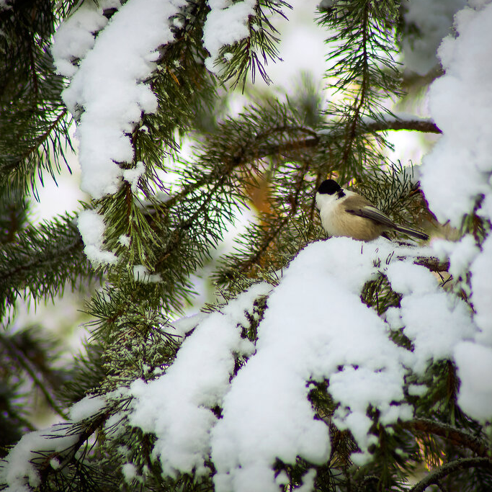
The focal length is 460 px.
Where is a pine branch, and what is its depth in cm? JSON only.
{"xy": [8, 269], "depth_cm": 49.8}
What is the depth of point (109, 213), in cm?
34.4
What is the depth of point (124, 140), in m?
0.342
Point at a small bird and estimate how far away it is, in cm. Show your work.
Pixel: (354, 214)
Edge pixels: (315, 198), (428, 238)
Apparent size = sqrt((428 - 315)^2 + (238 - 198)^2) = 120 px
Actual size: about 12.5 cm
Depth = focal length * actual size / apparent size = 460 * 12.5 / 120 = 47.9 cm
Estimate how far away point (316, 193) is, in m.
0.497
